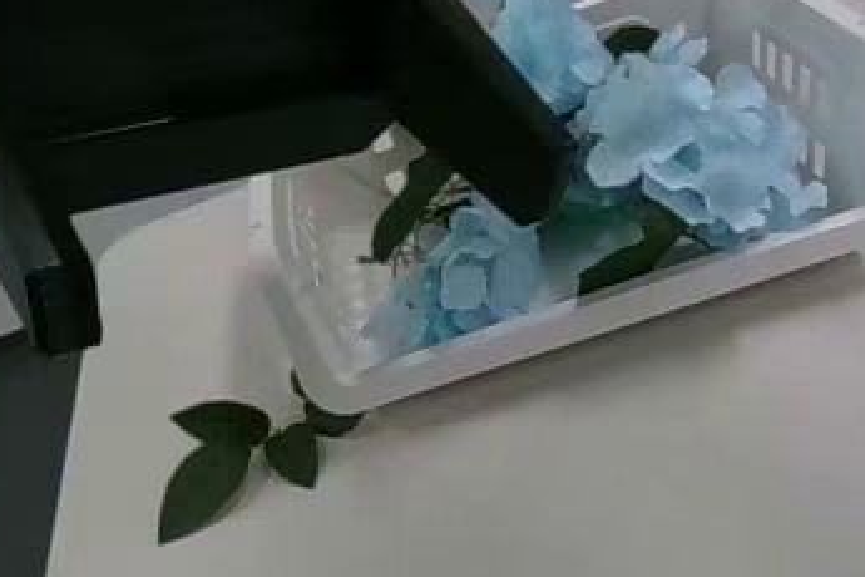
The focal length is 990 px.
longest extent of the green leaf at column 204, row 485: 0.065 m
